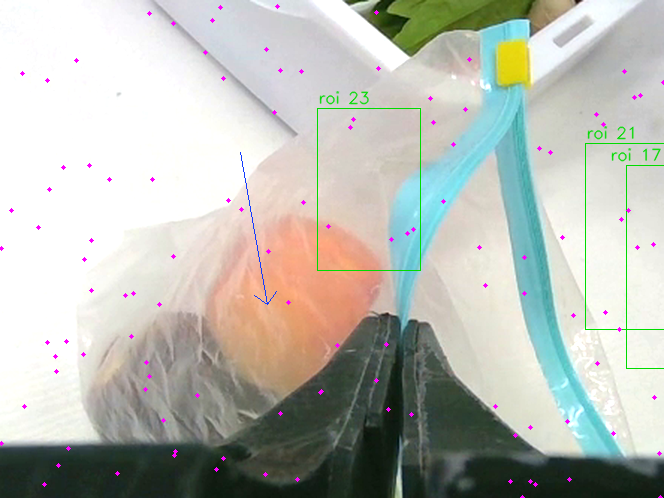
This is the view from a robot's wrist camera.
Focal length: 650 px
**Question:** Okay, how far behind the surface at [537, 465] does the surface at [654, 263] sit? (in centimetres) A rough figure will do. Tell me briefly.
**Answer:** by 42 centimeters

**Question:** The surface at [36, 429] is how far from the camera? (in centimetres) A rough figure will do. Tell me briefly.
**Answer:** Looks like 34 centimeters.

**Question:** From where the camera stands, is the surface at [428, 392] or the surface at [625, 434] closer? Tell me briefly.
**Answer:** The surface at [428, 392], I think.

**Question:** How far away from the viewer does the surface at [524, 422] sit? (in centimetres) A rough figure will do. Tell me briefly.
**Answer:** Close to 37 centimeters.

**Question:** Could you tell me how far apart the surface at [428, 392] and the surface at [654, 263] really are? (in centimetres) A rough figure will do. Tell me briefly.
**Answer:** 41 centimeters

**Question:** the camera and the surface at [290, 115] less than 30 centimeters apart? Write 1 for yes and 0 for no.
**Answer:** 0

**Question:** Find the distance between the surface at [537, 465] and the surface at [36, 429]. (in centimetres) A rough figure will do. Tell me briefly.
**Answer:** Best guess: 35 centimeters.

